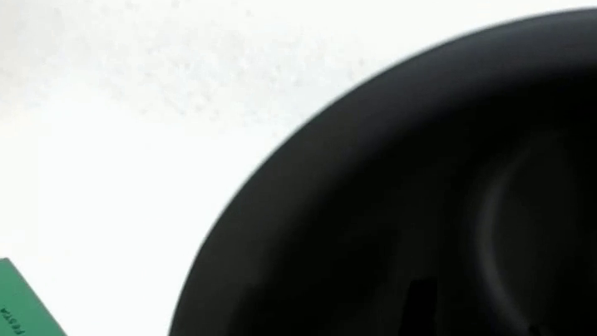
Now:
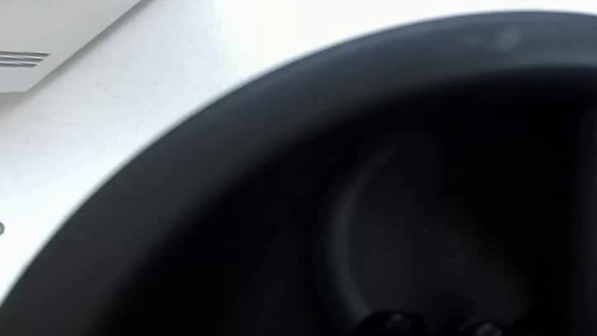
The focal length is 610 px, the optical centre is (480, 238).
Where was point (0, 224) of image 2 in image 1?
out of view
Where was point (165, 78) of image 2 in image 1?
out of view
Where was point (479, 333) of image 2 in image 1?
on the gripper
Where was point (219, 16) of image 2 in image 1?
out of view
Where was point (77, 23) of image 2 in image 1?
out of view
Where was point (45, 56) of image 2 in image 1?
out of view
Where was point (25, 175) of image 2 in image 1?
out of view
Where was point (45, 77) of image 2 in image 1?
out of view
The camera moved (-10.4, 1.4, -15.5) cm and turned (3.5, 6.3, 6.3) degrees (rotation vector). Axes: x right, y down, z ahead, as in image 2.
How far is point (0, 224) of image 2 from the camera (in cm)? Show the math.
Match in image 1: out of view, so can't triangulate
Depth ≈ 49.4 cm
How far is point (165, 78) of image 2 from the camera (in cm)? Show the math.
Match in image 1: out of view, so can't triangulate
Depth ≈ 45.2 cm
